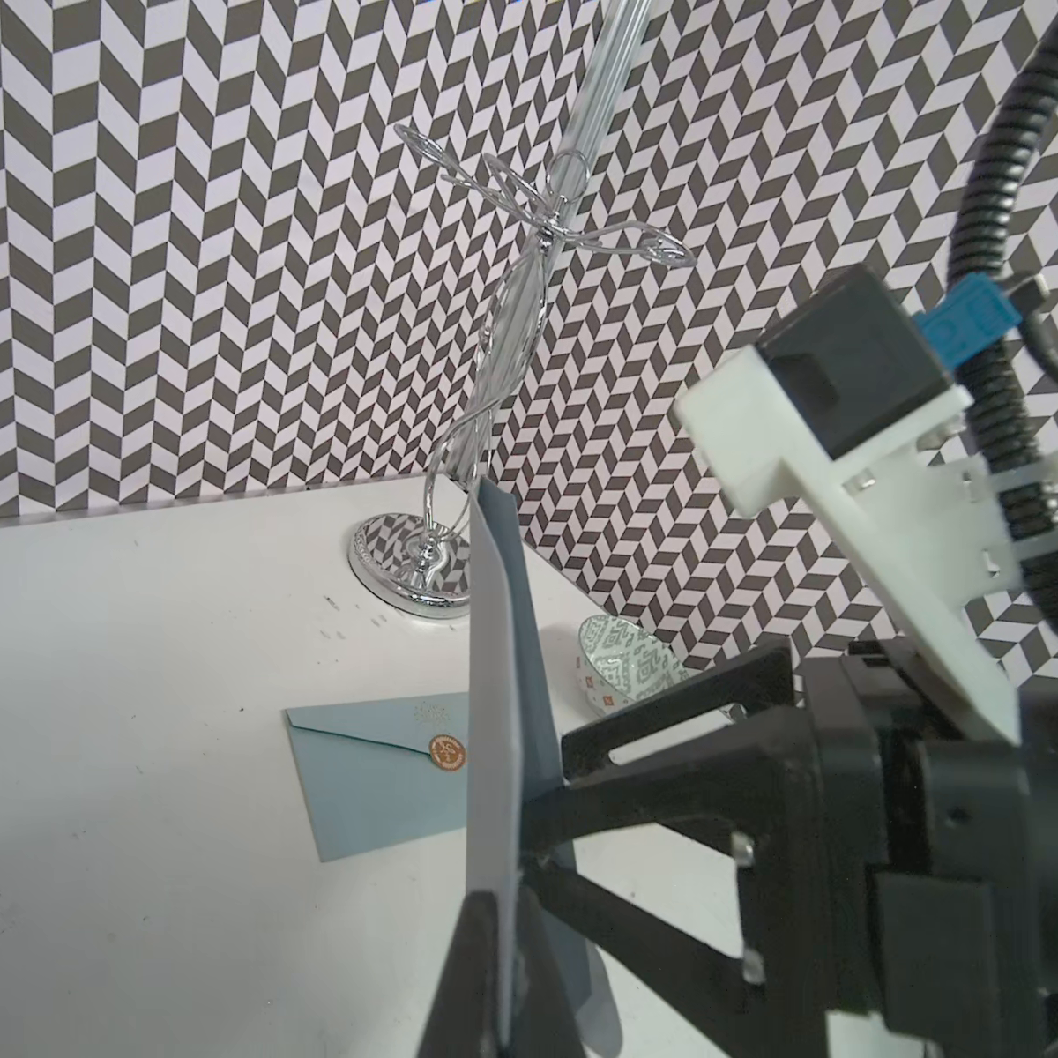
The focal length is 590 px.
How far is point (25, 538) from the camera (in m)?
0.45
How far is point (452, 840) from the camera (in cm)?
39.9
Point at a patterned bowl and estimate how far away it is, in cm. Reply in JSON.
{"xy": [626, 666], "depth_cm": 55.8}
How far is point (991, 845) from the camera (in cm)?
10.3
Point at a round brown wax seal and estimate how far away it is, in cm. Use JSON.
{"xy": [444, 747], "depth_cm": 45.5}
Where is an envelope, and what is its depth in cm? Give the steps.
Pixel: (385, 799)
Edge pixels: (375, 701), (390, 845)
Apparent size = √((390 - 375)² + (845 - 701)²) = 145 px
Physical size ≈ 10.4 cm
Depth = focal length · physical size / apparent size = 590 · 10.4 / 145 = 42.3 cm
